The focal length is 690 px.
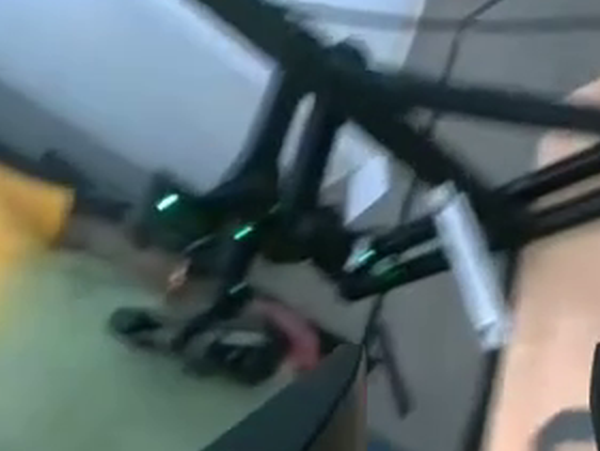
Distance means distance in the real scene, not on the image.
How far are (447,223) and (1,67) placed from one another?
301.3 centimetres

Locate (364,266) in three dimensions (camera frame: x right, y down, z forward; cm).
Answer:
(8.2, 5.0, 85.8)

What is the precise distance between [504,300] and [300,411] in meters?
0.592

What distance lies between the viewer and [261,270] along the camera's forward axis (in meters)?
0.845

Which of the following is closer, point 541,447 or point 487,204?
point 541,447

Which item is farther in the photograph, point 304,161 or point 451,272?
point 304,161

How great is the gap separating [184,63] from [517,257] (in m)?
2.613

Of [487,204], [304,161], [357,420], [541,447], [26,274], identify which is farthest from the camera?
[304,161]

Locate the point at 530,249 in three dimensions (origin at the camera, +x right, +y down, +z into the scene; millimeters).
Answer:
(225, 23, 652)

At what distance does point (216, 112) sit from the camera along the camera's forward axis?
3234 mm

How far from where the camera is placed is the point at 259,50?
0.556 m

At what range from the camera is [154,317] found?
721 millimetres

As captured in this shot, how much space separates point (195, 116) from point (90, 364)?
2657mm

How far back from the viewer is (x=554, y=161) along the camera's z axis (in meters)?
0.669

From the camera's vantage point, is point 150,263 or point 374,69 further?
point 150,263

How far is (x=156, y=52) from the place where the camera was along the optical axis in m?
3.065

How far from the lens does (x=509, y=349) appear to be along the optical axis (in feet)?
1.965

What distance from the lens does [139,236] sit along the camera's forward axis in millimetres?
738

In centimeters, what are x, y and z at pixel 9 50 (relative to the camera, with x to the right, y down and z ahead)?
(-118.9, -72.7, 315.3)

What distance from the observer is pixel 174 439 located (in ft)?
2.320

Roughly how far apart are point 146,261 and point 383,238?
28.6cm

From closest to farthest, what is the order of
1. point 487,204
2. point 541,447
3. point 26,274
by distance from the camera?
1. point 541,447
2. point 487,204
3. point 26,274

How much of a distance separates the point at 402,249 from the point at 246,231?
0.192 metres
